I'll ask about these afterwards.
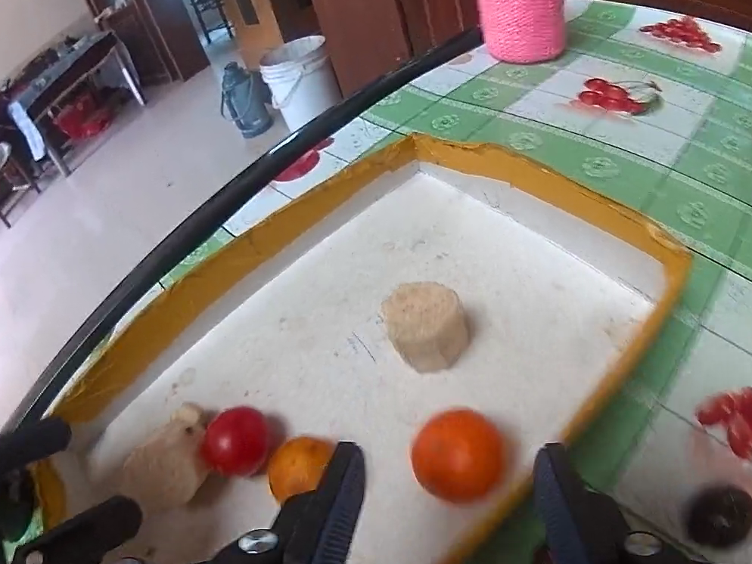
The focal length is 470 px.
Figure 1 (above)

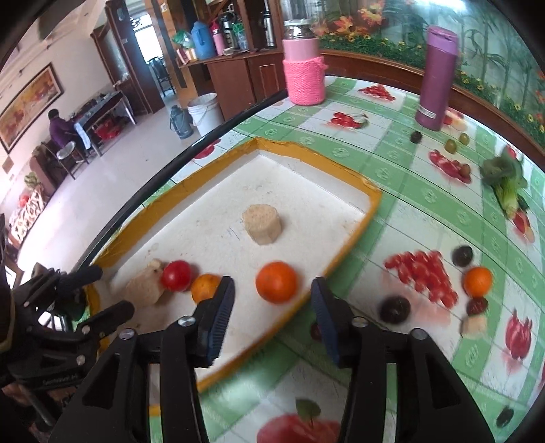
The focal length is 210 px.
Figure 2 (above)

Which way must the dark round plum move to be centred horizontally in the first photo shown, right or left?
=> left
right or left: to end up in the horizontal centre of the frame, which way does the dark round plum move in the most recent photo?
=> left
